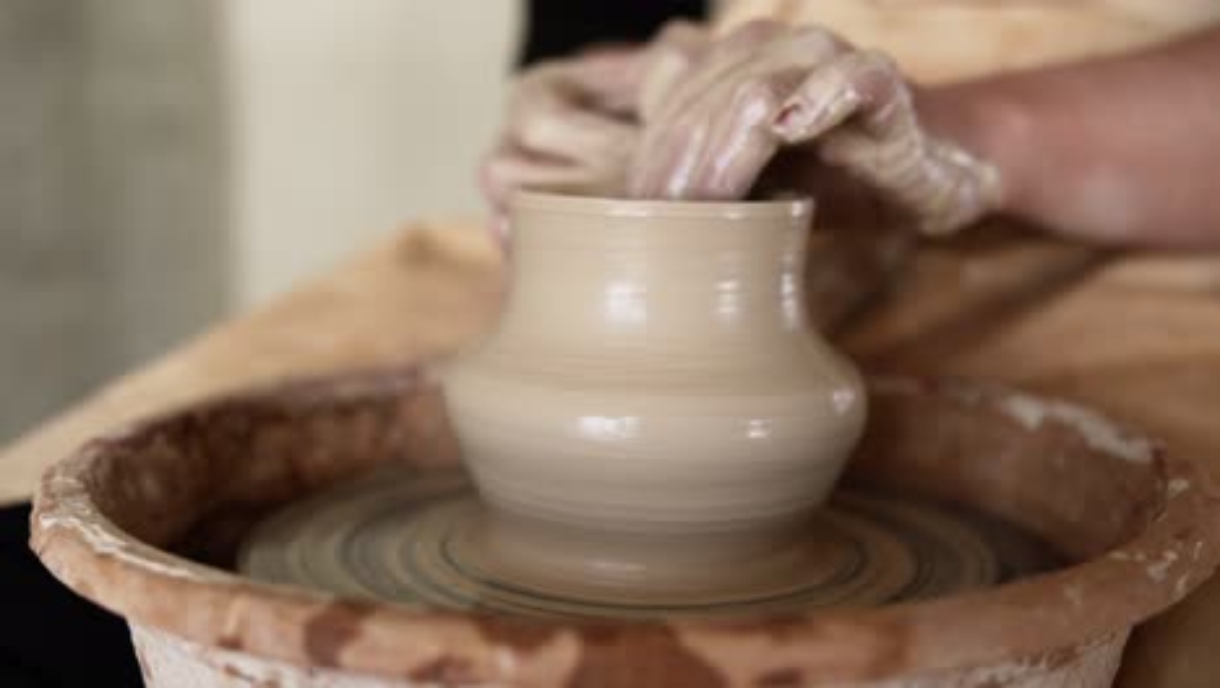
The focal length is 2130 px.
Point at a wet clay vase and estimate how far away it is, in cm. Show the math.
Pixel: (655, 397)
Edges: (613, 595), (692, 204)
Span in the image = sqrt((692 - 613)^2 + (595 - 204)^2) = 399 px
Real span ≈ 14.5 cm
Distance from the camera = focal length * real span / span in the image = 2130 * 14.5 / 399 = 77.4 cm
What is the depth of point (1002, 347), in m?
1.00
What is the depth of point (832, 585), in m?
0.78
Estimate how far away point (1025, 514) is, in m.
0.89
